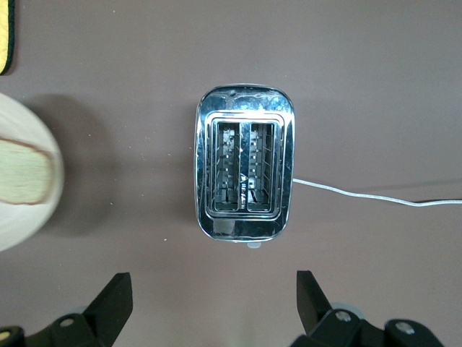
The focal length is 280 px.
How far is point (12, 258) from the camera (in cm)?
64.1
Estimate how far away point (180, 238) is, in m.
0.641
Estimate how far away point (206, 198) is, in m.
0.446
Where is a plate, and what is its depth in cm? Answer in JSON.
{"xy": [18, 224], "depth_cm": 59.8}
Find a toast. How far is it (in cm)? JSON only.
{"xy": [22, 181], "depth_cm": 59.4}
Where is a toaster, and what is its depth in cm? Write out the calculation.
Location: (244, 173)
Endpoints: (241, 241), (246, 85)
Span in the image = sqrt((246 - 241)^2 + (241 - 85)^2) = 156 px
Physical span ≈ 24.6 cm
Depth = focal length * physical span / span in the image = 280 * 24.6 / 156 = 44.2 cm
